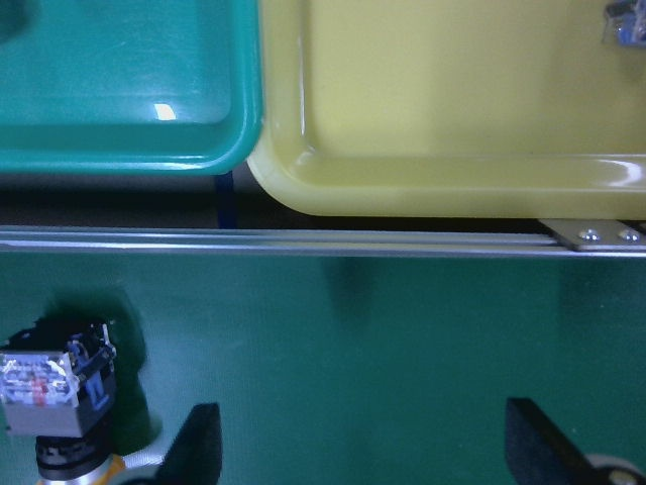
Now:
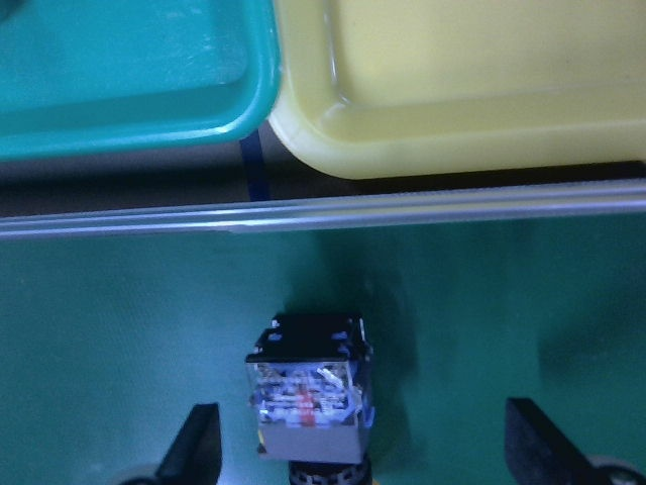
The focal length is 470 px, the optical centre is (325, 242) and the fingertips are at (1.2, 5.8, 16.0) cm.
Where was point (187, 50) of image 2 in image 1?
[175, 91]
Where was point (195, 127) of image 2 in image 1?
[177, 160]
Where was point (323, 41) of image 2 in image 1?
[297, 99]
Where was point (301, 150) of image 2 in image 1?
[272, 187]
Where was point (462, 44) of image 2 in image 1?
[408, 115]
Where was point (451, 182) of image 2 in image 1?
[392, 223]
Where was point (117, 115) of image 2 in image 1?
[104, 141]
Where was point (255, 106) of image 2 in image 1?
[237, 149]
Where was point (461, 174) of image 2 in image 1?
[400, 218]
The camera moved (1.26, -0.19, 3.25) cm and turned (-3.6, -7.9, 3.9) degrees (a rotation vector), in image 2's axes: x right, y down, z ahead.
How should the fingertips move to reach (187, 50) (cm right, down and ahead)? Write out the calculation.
Same point in image 1: (175, 91)
Lens distortion: small
Corrected for the turn = (175, 91) rotated by (3.6, 7.9, -3.9) degrees = (231, 72)
Shift in x = 231 − 187 = 44 px
Pixels from centre = 231 − 325 = -94 px
Depth = (focal length × move right − pixels from centre × move ahead) ÷ shift = (470 × 1.26 − (-94) × 3.25) ÷ 44 = (592.2 − (-305.5)) ÷ 44 = 897.7 ÷ 44 = 20.4 cm
Right of the camera = (x − centre x) × depth ÷ focal length = (187 − 325) × 20.4 ÷ 470 = -6.0 cm
Down from the camera = (y − centre y) × depth ÷ focal length = (50 − 242) × 20.4 ÷ 470 = -8.3 cm
Offset = (right, down, depth) − fingertips = (-6.0, -8.3, 20.4) − (1.2, 5.8, 16.0) = (-7.2, -14.1, 4.4) cm
If I closed now, would that point be between the fingertips? no
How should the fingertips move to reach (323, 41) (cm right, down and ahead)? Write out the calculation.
Same point in image 1: (297, 99)
Lens distortion: small
Corrected for the turn = (297, 99) rotated by (3.6, 7.9, -3.9) degrees = (351, 66)
Shift in x = 351 − 323 = 28 px
Pixels from centre = 351 − 325 = 26 px
Depth = (focal length × move right − pixels from centre × move ahead) ÷ shift = (470 × 1.26 − 26 × 3.25) ÷ 28 = (592.2 − 84.5) ÷ 28 = 507.7 ÷ 28 = 18.1 cm
Right of the camera = (x − centre x) × depth ÷ focal length = (323 − 325) × 18.1 ÷ 470 = -0.1 cm
Down from the camera = (y − centre y) × depth ÷ focal length = (41 − 242) × 18.1 ÷ 470 = -7.7 cm
Offset = (right, down, depth) − fingertips = (-0.1, -7.7, 18.1) − (1.2, 5.8, 16.0) = (-1.3, -13.5, 2.1) cm
If I closed now, would that point be between the fingertips? no
